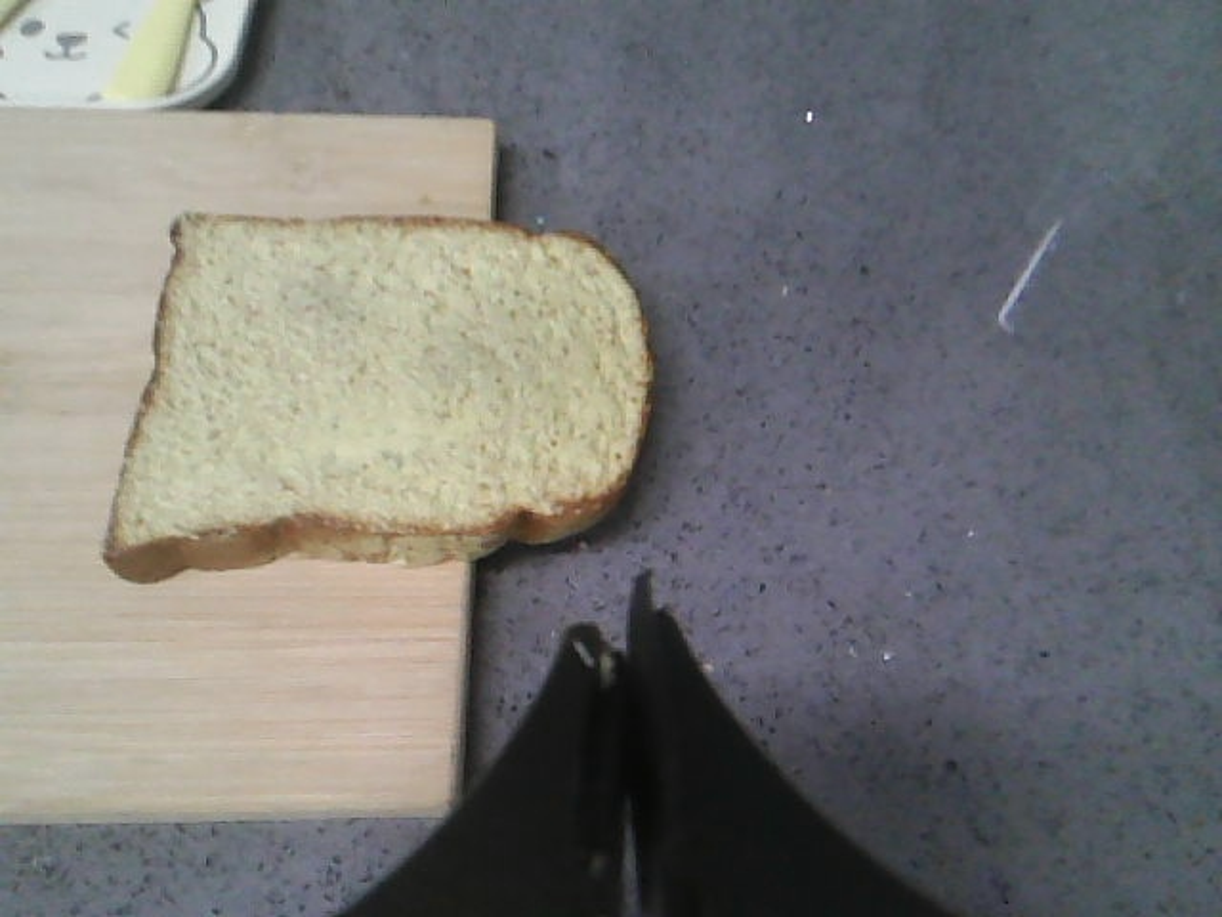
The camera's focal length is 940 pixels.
Prompt: Hey, how wide's the bread?
Response: 0.143 m

Prompt: What depth does the camera see the bread at?
Response: 0.273 m

